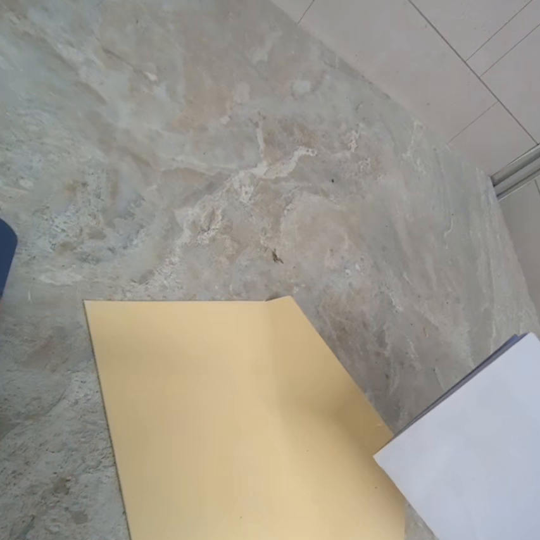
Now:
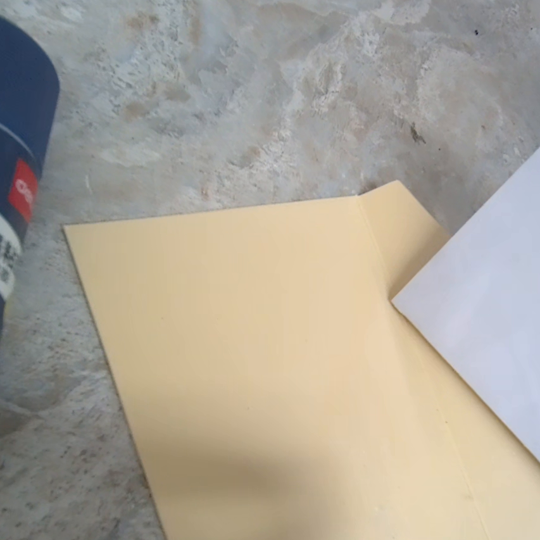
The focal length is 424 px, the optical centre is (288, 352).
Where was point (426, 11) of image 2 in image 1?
[293, 167]
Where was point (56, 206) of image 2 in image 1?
[7, 312]
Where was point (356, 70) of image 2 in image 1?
[232, 213]
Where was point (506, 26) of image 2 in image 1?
[359, 174]
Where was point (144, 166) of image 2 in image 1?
[69, 284]
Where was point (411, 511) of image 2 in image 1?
[246, 521]
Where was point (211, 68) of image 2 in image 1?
[123, 216]
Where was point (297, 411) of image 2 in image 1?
[165, 450]
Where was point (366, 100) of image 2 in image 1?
[239, 233]
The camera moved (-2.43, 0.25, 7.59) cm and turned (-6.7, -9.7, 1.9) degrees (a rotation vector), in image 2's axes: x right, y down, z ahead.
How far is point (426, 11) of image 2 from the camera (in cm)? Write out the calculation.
Same point in image 1: (293, 167)
Lens distortion: small, but non-square pixels can throw off triangulation
Depth ≈ 24.1 cm
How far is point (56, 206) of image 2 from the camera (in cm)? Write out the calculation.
Same point in image 1: (7, 312)
Lens distortion: small, but non-square pixels can throw off triangulation
Depth ≈ 11.2 cm
